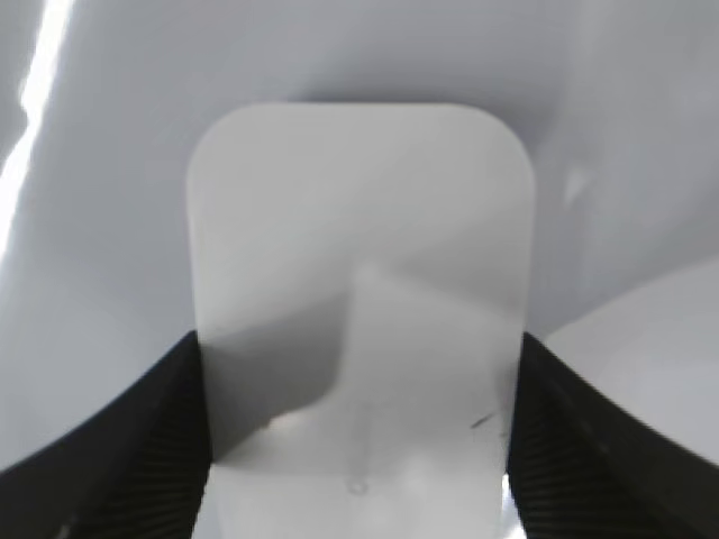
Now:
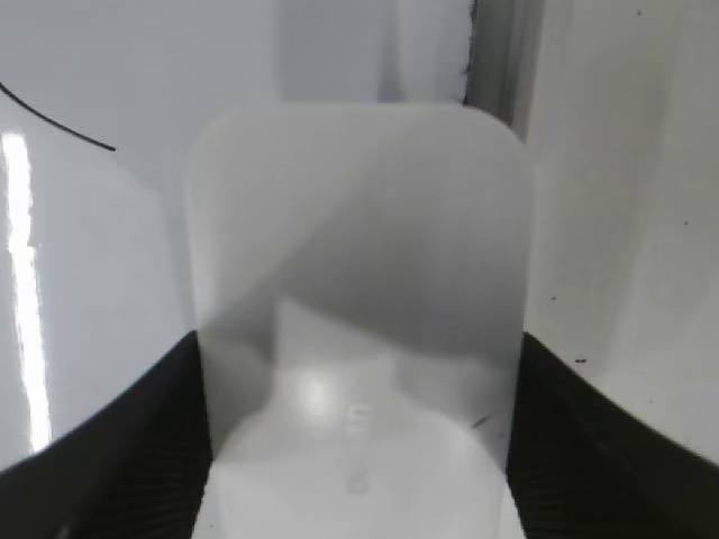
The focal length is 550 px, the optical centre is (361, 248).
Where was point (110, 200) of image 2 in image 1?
out of view
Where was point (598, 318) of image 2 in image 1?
out of view
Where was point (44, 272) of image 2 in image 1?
out of view
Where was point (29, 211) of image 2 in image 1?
out of view
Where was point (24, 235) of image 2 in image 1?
out of view
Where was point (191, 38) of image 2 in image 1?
out of view
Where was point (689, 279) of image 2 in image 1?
out of view
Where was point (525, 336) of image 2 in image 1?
on the gripper
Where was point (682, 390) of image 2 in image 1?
out of view
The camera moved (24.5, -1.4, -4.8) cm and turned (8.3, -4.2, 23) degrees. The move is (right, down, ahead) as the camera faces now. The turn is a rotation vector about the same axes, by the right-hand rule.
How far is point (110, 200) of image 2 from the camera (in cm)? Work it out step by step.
In image 1: out of view, so can't triangulate
Depth by eye ~ 16.8 cm
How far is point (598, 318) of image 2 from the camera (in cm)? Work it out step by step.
In image 1: out of view, so can't triangulate
Depth by eye ~ 17.9 cm
